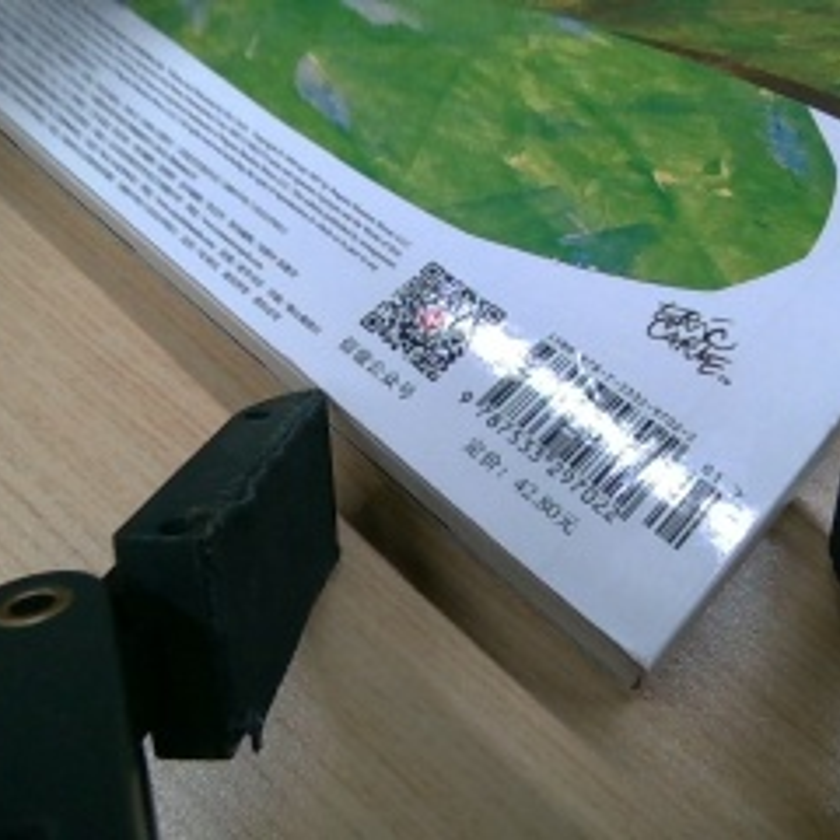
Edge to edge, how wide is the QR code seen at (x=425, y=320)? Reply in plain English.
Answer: The real width of the QR code seen at (x=425, y=320) is roughly 1.1 centimeters.
